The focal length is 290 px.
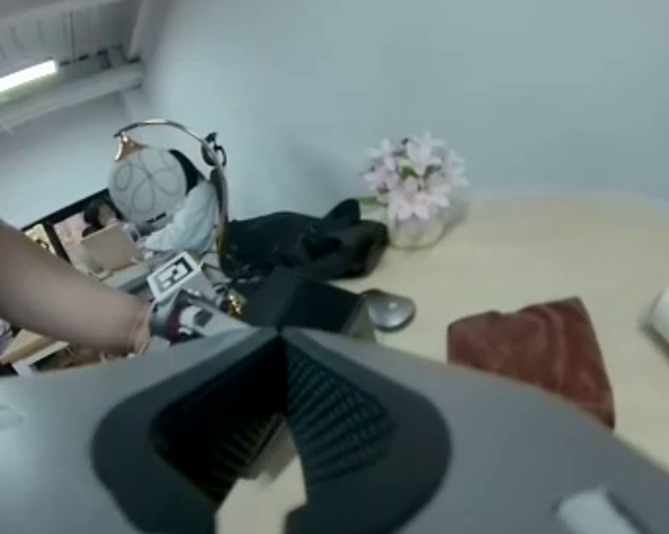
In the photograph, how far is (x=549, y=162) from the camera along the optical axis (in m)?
0.803

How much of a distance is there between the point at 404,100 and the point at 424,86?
0.310 ft

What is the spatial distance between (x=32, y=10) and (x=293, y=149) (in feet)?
6.838

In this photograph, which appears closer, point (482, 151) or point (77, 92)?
point (482, 151)

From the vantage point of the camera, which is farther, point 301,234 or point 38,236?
point 38,236

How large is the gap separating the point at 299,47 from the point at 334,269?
3.644 feet

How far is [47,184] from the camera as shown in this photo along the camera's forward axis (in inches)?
87.58

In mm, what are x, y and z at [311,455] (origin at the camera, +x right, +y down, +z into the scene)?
(-6, 70, 106)

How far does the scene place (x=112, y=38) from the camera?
6.264 feet

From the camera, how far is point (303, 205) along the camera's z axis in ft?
5.703

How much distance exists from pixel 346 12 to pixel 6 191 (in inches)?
146.90

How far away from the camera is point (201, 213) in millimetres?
1196

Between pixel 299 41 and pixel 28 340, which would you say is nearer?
pixel 28 340

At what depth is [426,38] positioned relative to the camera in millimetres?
771

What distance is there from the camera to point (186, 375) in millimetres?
74

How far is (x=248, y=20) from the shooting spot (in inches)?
43.08

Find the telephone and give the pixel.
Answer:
[311, 303]

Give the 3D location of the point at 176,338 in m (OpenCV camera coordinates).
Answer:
(-0.170, 0.086, 0.302)
